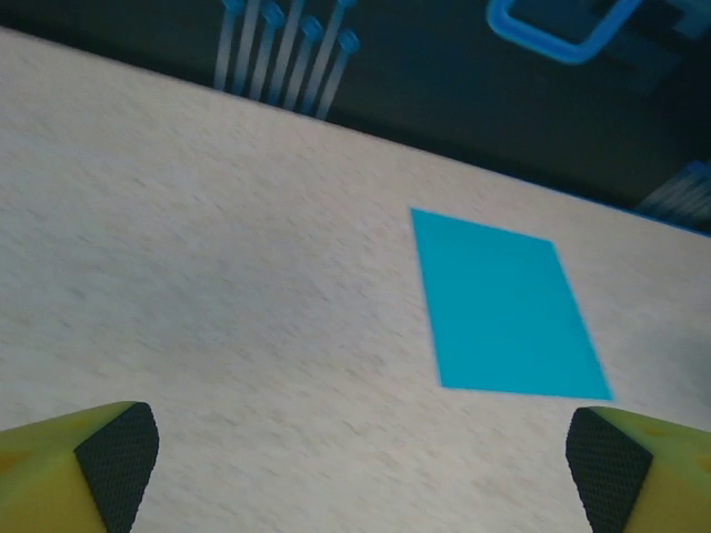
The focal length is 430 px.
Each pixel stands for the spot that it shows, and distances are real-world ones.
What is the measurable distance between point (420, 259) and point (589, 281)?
223 millimetres

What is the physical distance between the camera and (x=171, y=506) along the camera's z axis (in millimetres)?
233

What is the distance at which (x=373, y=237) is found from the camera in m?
0.403

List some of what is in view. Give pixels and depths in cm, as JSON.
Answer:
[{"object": "sheet", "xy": [506, 305], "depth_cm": 41.7}]

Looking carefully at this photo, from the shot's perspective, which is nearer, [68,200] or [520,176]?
[68,200]

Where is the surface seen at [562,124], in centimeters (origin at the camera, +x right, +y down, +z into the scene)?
(25.1, -17.1, 52.0)

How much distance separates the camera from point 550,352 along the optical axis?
405mm

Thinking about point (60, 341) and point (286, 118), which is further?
point (286, 118)

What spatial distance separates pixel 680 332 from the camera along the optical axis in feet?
1.653

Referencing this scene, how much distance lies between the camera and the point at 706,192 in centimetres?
63.3

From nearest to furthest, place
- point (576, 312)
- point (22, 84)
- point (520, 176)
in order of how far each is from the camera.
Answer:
point (22, 84), point (576, 312), point (520, 176)

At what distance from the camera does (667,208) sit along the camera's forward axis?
0.656m

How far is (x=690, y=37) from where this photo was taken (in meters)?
0.438

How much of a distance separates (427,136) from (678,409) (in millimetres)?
394

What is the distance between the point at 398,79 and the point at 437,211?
5.82 inches

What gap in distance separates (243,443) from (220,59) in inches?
14.34

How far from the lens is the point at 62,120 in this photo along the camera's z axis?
347 millimetres

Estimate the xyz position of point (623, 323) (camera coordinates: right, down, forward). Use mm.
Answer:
(296, 64, 472)
